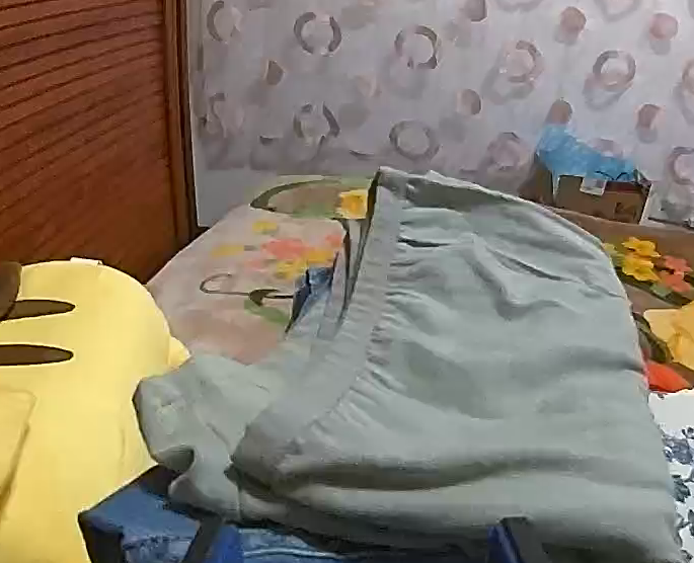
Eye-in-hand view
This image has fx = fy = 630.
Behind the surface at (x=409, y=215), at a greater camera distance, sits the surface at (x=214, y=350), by 0.49 m.
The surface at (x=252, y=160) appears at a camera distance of 2.18 m.
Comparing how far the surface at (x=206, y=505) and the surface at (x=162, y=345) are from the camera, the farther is the surface at (x=162, y=345).
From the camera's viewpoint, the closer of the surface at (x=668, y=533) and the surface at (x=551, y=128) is the surface at (x=668, y=533).
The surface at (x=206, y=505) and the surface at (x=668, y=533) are 0.12 m apart.
